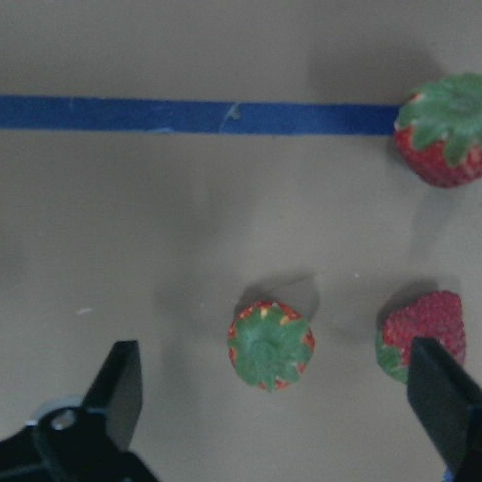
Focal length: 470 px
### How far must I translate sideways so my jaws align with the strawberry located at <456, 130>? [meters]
Probably 0.046 meters to the right.

